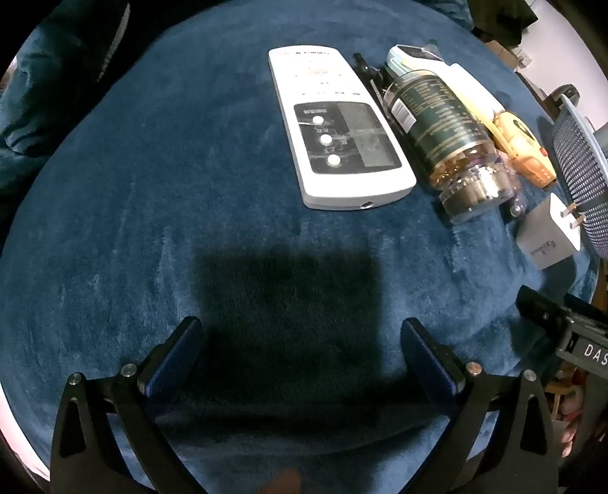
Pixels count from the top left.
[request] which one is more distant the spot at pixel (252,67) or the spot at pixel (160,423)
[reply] It would be the spot at pixel (252,67).
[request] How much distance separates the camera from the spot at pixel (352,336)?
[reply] 0.115m or so.
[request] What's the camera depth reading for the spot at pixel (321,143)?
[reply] Maybe 0.124m.
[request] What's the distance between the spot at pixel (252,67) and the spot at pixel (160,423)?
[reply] Estimated: 0.281m.
